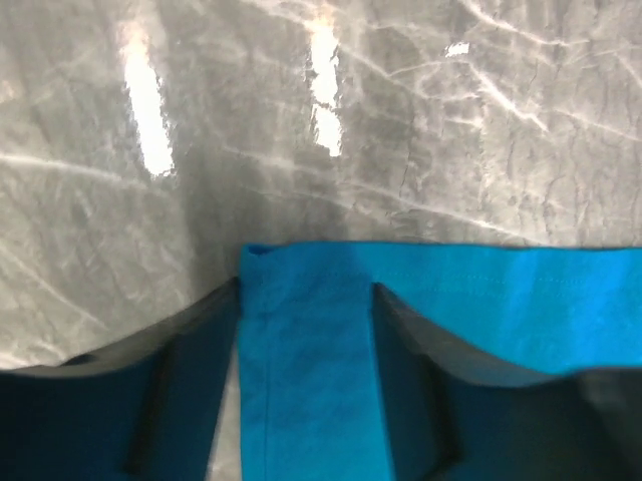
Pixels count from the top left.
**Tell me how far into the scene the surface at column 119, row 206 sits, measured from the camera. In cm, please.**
13.6cm

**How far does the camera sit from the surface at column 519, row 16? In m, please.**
0.137m

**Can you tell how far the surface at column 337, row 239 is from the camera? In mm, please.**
153mm

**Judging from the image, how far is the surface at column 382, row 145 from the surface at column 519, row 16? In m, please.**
0.065m

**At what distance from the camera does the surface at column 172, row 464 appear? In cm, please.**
8.5cm

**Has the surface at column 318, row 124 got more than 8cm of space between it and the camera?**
yes

